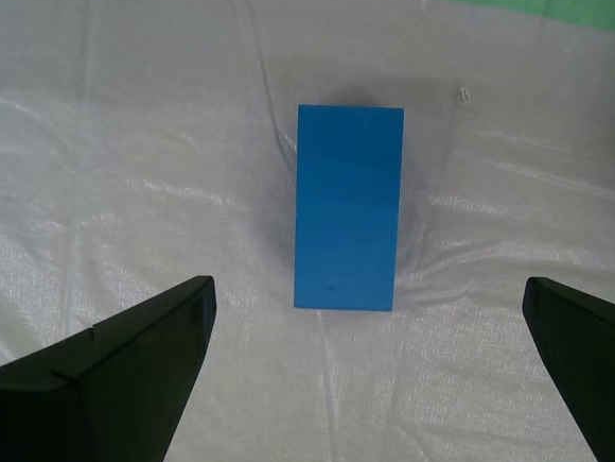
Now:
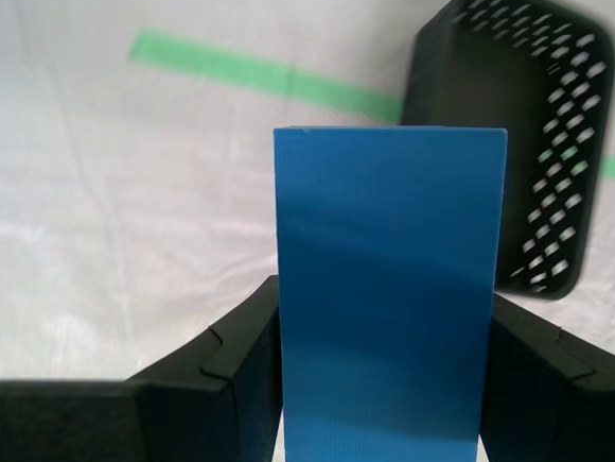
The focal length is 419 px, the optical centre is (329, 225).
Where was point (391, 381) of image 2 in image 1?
moved
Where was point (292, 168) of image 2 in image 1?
moved
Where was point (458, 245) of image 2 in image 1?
moved
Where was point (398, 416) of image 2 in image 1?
moved
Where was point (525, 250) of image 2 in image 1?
out of view
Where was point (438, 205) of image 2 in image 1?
moved
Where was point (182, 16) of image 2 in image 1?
out of view
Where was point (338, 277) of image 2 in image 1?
moved
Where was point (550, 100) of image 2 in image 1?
out of view
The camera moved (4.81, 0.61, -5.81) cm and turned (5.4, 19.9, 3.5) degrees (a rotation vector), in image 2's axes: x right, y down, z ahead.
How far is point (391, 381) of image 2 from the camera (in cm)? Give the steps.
Same point in image 1: it moved, so can't triangulate
Estimated depth ≈ 7.9 cm
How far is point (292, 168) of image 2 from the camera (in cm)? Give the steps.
Same point in image 1: it moved, so can't triangulate
Estimated depth ≈ 7.1 cm
